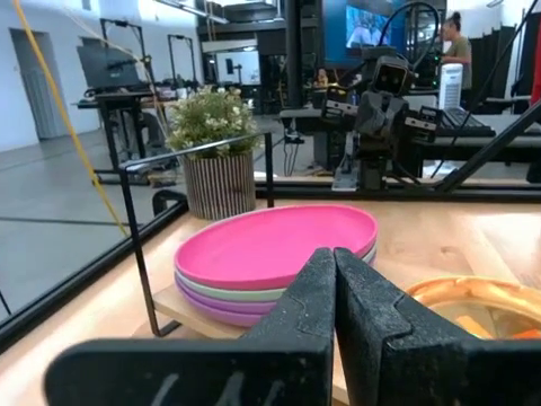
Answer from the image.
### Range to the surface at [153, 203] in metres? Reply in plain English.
It's roughly 0.77 metres from the lens.

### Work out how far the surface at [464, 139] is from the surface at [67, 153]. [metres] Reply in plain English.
5.56 metres

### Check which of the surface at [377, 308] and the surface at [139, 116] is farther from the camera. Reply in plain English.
The surface at [139, 116], I'd say.

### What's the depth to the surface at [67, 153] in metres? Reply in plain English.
5.34 metres or so.

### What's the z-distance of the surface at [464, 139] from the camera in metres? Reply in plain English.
Depth: 0.94 metres.

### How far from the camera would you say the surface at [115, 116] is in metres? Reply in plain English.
Maybe 3.88 metres.

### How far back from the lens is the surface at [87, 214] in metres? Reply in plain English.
The depth is 3.24 metres.

